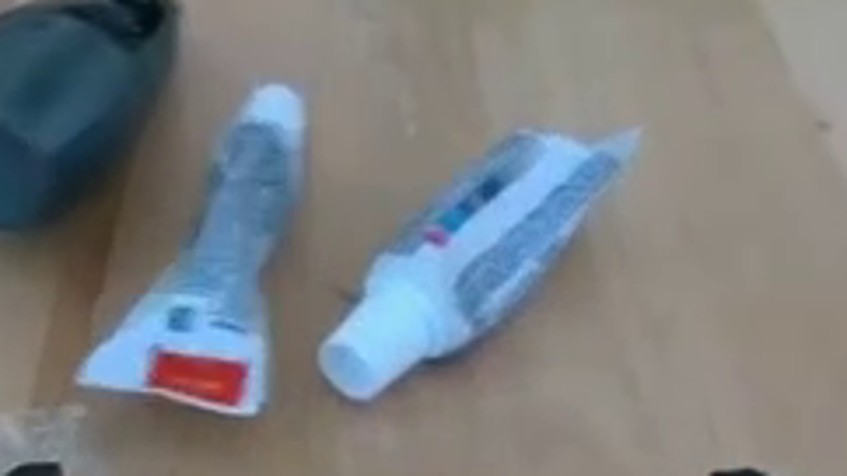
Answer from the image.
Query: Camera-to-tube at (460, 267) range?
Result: ~23.5 cm
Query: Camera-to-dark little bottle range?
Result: ~25.2 cm
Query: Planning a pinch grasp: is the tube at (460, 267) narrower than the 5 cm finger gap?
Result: yep
